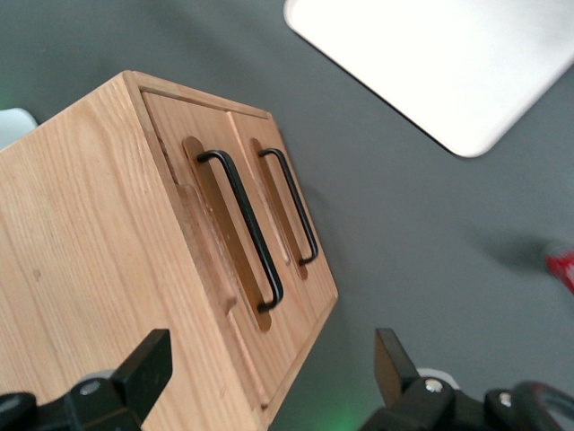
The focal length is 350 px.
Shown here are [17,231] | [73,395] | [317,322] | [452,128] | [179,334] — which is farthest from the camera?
[452,128]

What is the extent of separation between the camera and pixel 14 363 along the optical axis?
1.186 feet

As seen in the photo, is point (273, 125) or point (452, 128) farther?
point (273, 125)

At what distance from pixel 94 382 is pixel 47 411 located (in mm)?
13

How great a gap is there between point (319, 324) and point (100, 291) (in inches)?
10.83

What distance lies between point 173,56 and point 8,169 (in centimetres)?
39.4

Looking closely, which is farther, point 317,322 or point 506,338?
point 506,338

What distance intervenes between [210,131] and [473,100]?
370 mm

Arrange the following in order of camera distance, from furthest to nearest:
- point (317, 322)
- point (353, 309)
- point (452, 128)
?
point (353, 309)
point (452, 128)
point (317, 322)

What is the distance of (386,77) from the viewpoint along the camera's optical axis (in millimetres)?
516

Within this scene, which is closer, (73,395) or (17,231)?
(73,395)

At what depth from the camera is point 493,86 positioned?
1.551 ft

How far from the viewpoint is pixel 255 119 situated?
0.49 meters

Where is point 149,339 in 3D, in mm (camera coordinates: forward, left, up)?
(129, 53, -46)

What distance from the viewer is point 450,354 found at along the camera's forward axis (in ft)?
1.83

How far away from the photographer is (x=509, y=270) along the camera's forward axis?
0.51 m

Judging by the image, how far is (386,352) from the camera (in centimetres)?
12.0

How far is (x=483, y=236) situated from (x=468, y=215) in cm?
3.8

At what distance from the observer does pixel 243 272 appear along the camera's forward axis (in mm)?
326

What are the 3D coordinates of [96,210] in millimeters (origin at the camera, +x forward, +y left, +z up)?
(292, 165, 5)

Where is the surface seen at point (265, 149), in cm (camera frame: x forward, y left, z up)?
(47.5, 3.6, 9.1)

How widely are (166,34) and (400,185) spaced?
1.619ft

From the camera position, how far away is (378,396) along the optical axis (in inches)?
24.19
